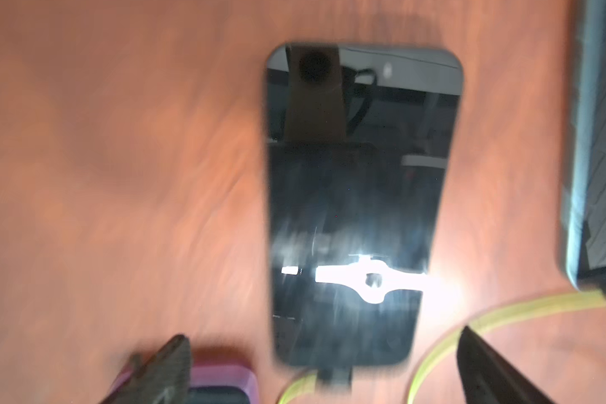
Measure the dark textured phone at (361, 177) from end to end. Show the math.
Real size ≈ 15.6 cm
Endpoints: (356, 366), (365, 45)
Size in the image = √((365 - 356)² + (366 - 45)²) = 321 px
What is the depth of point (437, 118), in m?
0.120
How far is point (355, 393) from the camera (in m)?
0.171
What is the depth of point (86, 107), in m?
0.113
